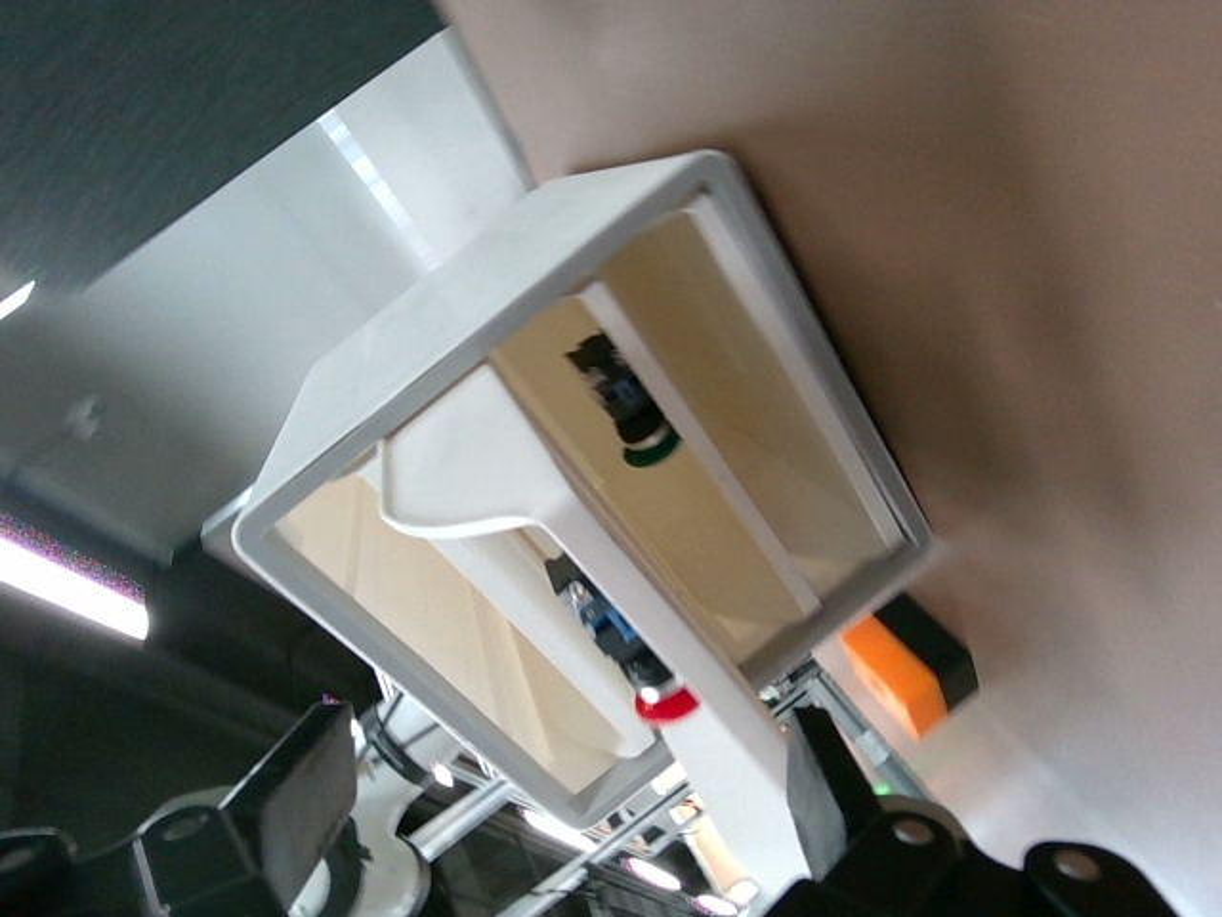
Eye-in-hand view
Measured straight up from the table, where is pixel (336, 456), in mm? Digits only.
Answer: 234
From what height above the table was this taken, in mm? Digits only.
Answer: 150
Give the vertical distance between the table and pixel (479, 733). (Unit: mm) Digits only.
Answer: 283
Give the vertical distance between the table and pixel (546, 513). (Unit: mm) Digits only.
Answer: 163
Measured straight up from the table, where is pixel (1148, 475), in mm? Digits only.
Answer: 0
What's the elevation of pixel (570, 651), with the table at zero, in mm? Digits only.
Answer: 213
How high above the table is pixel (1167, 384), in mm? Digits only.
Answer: 0
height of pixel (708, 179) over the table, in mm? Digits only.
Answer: 21
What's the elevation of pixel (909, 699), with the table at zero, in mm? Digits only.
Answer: 54
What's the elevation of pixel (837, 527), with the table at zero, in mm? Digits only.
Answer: 33
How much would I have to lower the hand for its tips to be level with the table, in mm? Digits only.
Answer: 188
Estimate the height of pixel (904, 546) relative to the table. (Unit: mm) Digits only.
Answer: 16
